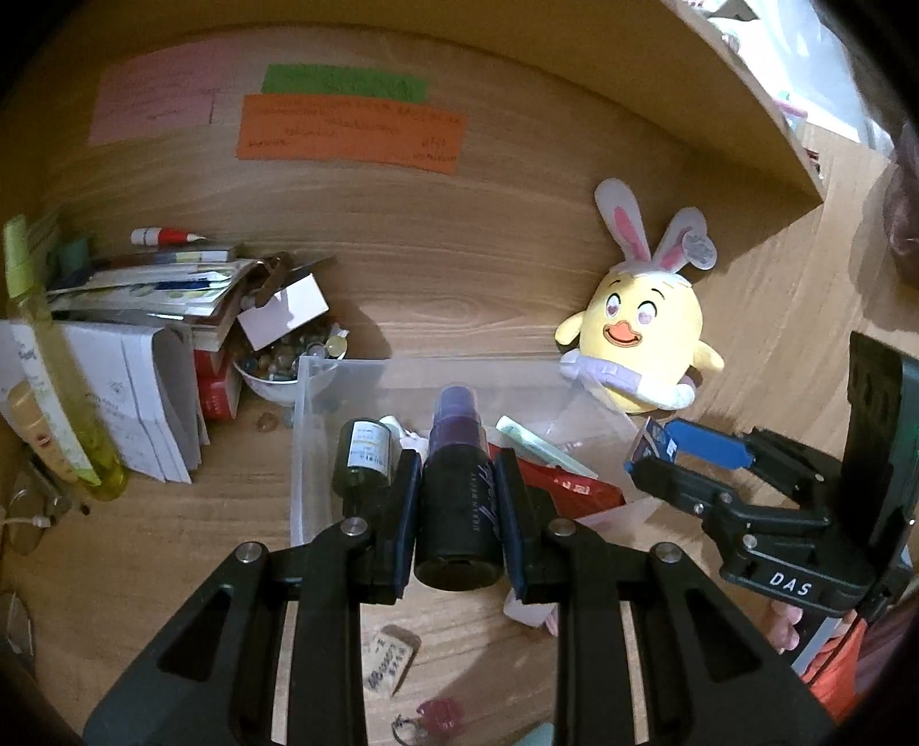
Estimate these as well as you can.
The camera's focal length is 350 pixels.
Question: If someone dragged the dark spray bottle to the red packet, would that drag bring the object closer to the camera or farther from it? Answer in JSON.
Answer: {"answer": "farther"}

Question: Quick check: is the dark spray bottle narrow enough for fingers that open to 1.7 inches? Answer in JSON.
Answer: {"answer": true}

